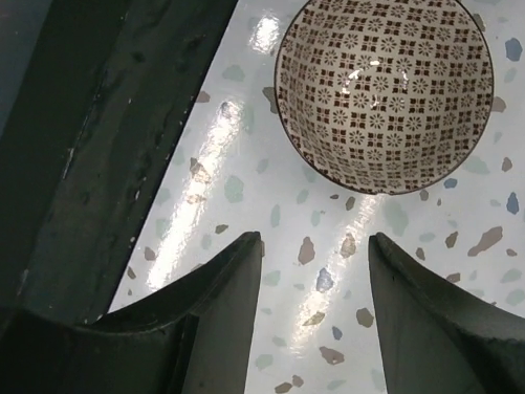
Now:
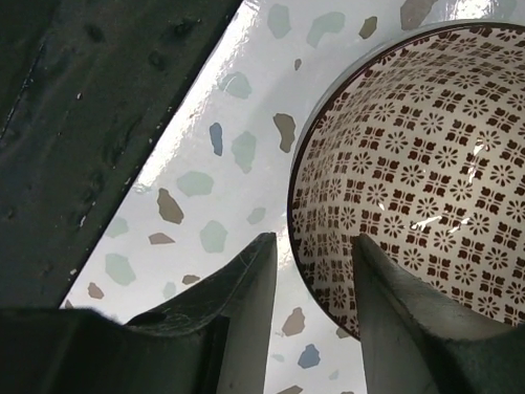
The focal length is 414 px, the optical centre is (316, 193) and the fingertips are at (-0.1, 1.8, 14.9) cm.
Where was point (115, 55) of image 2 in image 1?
[152, 68]
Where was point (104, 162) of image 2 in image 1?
[150, 145]
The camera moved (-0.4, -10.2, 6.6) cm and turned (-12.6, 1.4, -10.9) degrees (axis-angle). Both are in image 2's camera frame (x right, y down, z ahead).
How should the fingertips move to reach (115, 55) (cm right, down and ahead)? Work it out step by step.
Same point in image 1: (152, 68)
Lens distortion: small
Without the rotation = (152, 68) rotated by (12.6, -1.4, 10.9) degrees = (161, -77)
Parallax in y = -77 - 55 = -132 px
Pixels from centre = -77 - 193 = -270 px
Depth = (focal length * move down - pixels from centre * move ahead) / parallax = (414 * (-10.2) - (-270) * 6.6) / (-132) = (-4222.8 - (-1782)) / (-132) = -2440.8 / (-132) = 18.5 cm
Right of the camera = (x - centre x) * depth / focal length = (115 - 316) * 18.5 / 414 = -9.0 cm
Down from the camera = (y - centre y) * depth / focal length = (55 - 193) * 18.5 / 414 = -6.2 cm
From the fingertips = (right, down, depth) - fingertips = (-9.0, -6.2, 18.5) - (-0.1, 1.8, 14.9) = (-8.9, -8.0, 3.6) cm
Between the fingers? no
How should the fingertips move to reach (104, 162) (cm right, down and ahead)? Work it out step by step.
Same point in image 1: (150, 145)
Lens distortion: small
Without the rotation = (150, 145) rotated by (12.6, -1.4, 10.9) degrees = (150, 14)
Parallax in y = 14 - 162 = -148 px
Pixels from centre = 14 - 193 = -179 px
Depth = (focal length * move down - pixels from centre * move ahead) / parallax = (414 * (-10.2) - (-179) * 6.6) / (-148) = (-4222.8 - (-1181.4)) / (-148) = -3041.4 / (-148) = 20.6 cm
Right of the camera = (x - centre x) * depth / focal length = (104 - 316) * 20.6 / 414 = -10.5 cm
Down from the camera = (y - centre y) * depth / focal length = (162 - 193) * 20.6 / 414 = -1.5 cm
From the fingertips = (right, down, depth) - fingertips = (-10.5, -1.5, 20.6) - (-0.1, 1.8, 14.9) = (-10.4, -3.3, 5.7) cm
Between the fingers? no
